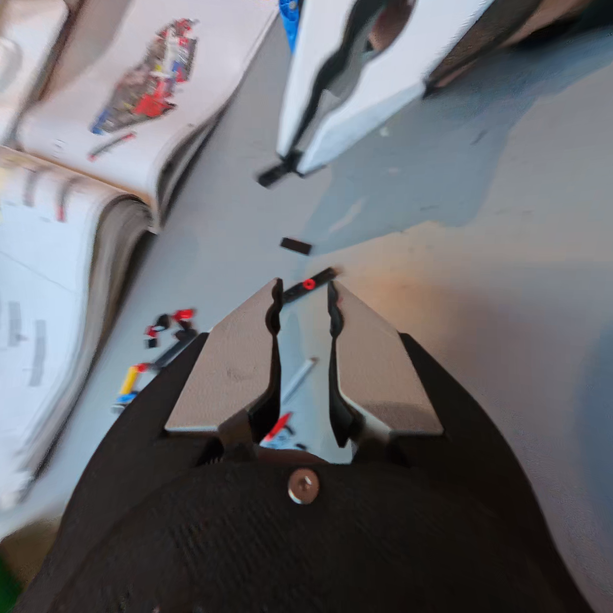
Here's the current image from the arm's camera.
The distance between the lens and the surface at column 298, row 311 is 19.0cm.
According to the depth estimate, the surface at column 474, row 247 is 17.0cm from the camera.
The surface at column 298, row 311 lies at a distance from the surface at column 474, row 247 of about 12.6cm.
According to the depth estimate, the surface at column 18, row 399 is 22.1cm from the camera.
